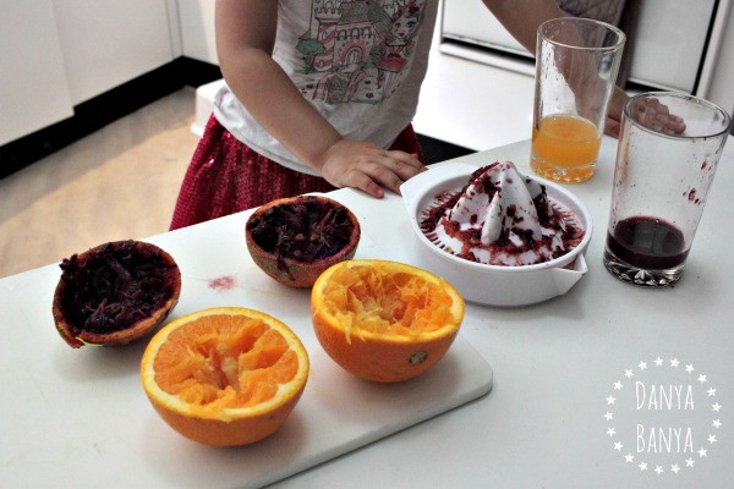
> How broad is the halved orange at (225, 374)?
8.7 cm
> how wide would u say the glass of dark red juice at (662, 185) is
5.7 cm
> Before I go further, how long is the glass of dark red juice at (662, 185)?
11.9 cm
> Say which is nearer to the lens: the halved orange at (225, 374) or the red skirt at (246, 176).
the halved orange
> How long is it, the glass of orange juice at (573, 95)?
11.4 cm
